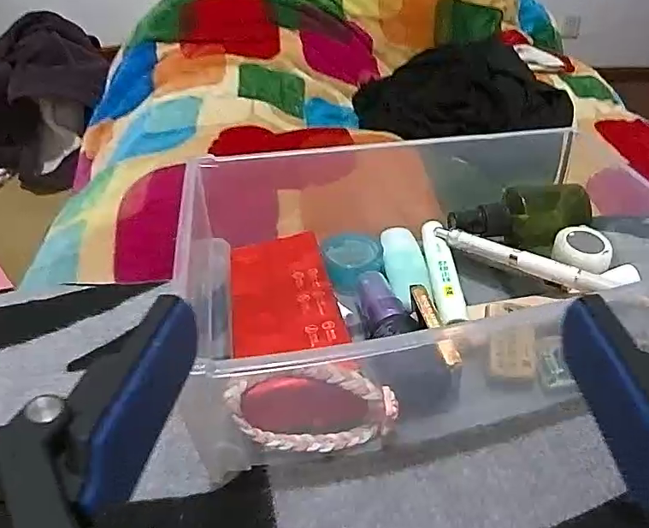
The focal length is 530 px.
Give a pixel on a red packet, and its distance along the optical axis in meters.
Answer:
[287, 293], 0.277 meters

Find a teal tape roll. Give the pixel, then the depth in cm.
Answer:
(350,253), 31.2 cm

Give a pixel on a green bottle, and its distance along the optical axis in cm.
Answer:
(542, 202), 31.3 cm

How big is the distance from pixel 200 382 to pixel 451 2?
85.8cm

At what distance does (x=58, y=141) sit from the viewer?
832 millimetres

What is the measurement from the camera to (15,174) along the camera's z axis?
0.85 meters

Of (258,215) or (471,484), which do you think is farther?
(258,215)

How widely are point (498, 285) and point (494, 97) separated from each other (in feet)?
1.57

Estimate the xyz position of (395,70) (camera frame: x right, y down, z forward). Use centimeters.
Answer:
(11.3, -31.0, 80.1)

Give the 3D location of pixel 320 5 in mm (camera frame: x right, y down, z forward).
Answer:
(-14, -425, 797)

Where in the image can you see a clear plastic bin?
(628,293)

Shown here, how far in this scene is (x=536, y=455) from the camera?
215mm

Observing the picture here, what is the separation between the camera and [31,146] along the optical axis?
0.83 m

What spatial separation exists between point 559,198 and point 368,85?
0.47 meters

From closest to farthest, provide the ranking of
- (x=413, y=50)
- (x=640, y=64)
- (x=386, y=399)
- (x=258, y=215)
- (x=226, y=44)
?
(x=386, y=399) → (x=258, y=215) → (x=226, y=44) → (x=413, y=50) → (x=640, y=64)

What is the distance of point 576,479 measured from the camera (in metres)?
0.20

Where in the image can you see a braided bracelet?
(313, 404)

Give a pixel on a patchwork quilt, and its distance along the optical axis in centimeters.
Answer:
(345, 61), 78.7 centimeters

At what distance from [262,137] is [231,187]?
290 mm

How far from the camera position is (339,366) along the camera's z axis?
0.586 ft

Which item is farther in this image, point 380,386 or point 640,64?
point 640,64

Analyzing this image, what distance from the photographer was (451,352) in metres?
0.19

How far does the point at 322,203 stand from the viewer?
319 millimetres
